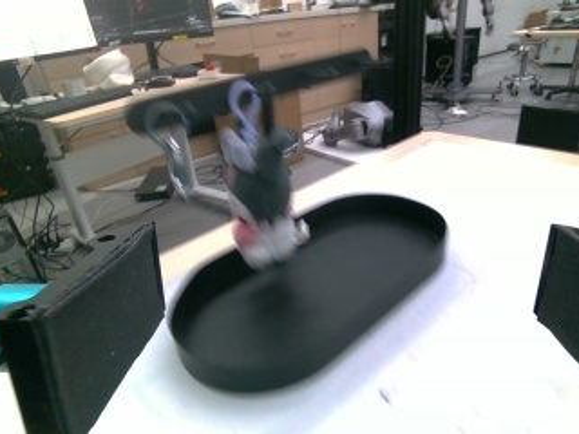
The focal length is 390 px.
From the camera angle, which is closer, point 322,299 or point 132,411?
point 132,411

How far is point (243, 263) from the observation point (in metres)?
0.40

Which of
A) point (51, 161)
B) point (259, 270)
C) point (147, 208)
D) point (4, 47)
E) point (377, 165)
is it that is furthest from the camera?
point (147, 208)

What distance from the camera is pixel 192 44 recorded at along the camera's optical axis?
2420mm

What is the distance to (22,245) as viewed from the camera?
56.73 inches

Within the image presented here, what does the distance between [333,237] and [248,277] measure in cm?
11.0

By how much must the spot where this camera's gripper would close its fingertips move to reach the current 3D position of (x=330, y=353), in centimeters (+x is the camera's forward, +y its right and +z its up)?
(17.1, 1.4, -9.2)

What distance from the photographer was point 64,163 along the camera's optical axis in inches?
62.10

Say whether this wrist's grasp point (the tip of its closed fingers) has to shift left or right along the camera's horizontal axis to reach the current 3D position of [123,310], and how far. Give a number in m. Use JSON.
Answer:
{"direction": "left", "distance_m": 0.048}

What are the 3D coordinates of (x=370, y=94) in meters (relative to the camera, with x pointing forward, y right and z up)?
(3.202, 0.666, 1.006)

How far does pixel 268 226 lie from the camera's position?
341mm

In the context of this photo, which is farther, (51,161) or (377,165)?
(51,161)

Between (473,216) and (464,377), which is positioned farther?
(473,216)

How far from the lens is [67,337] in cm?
6.2

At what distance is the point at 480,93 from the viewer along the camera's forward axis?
3.48 meters

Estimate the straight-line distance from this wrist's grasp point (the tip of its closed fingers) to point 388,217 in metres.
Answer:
0.38

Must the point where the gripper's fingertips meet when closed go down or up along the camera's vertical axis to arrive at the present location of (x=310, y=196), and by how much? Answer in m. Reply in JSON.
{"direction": "up", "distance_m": 0.039}

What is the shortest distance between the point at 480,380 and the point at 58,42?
1680 mm

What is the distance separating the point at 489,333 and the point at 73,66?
91.71 inches

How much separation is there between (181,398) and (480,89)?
402.2cm

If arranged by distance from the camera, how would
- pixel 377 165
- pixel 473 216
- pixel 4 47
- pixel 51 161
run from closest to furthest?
pixel 473 216 → pixel 377 165 → pixel 4 47 → pixel 51 161

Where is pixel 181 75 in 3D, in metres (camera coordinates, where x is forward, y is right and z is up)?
(1.723, -0.464, 0.616)

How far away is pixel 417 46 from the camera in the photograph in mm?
1800

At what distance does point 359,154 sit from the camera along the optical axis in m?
2.38

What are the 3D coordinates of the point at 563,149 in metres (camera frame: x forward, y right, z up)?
(1.839, 1.340, 0.332)

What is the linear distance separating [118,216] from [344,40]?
2.23 metres

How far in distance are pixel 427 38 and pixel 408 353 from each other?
13.109ft
